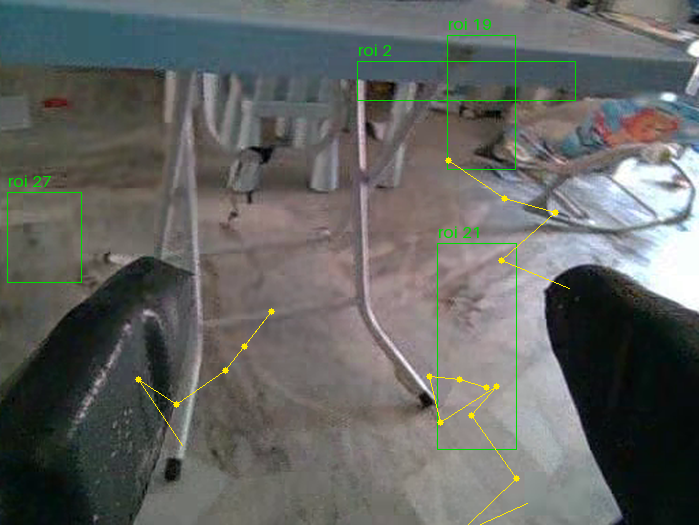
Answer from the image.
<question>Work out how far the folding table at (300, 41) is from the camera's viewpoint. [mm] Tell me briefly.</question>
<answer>Somewhere near 413 millimeters.</answer>
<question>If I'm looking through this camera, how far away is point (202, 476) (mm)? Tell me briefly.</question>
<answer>913 millimeters.</answer>
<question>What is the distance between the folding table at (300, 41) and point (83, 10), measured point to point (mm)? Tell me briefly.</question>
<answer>Approximately 150 millimeters.</answer>
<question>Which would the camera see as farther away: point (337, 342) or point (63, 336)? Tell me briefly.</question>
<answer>Farther: point (337, 342)</answer>
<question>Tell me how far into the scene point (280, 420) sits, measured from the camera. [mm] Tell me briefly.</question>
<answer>It's about 1023 millimeters away.</answer>
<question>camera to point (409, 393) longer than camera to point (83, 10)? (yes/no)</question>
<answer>Yes.</answer>
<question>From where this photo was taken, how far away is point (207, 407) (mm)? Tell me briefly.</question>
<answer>1015 millimeters from the camera.</answer>
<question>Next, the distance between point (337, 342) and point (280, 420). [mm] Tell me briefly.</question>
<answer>I get 233 millimeters.</answer>
